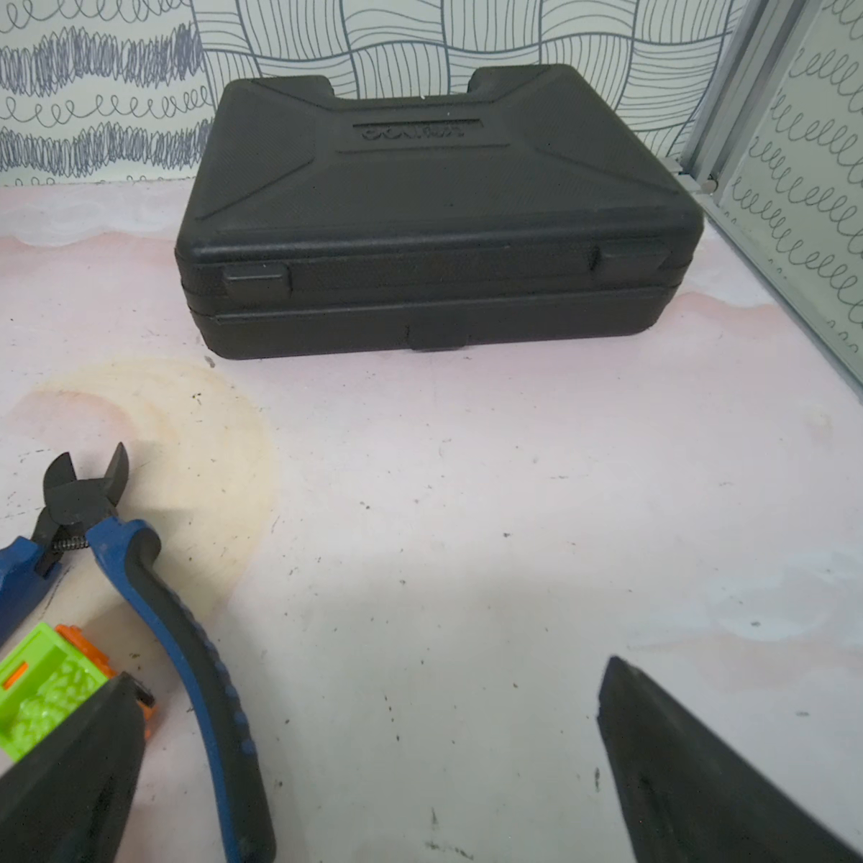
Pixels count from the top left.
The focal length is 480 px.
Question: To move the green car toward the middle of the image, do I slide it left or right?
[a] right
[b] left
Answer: [a]

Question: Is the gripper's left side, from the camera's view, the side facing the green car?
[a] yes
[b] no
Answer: [a]

